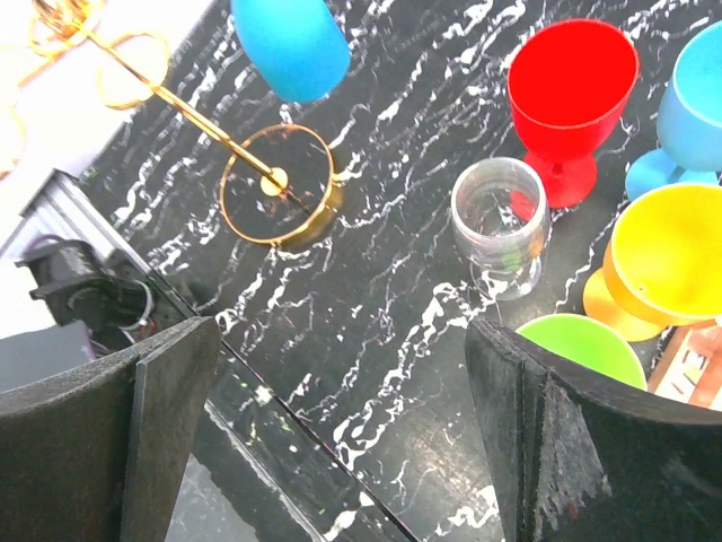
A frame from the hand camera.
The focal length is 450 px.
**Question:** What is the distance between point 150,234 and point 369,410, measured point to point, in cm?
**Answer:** 39.4 cm

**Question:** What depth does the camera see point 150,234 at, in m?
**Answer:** 0.617 m

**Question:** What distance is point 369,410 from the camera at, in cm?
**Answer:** 46.0 cm

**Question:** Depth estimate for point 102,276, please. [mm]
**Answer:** 479 mm

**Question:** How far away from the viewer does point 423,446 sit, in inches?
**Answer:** 17.1 in

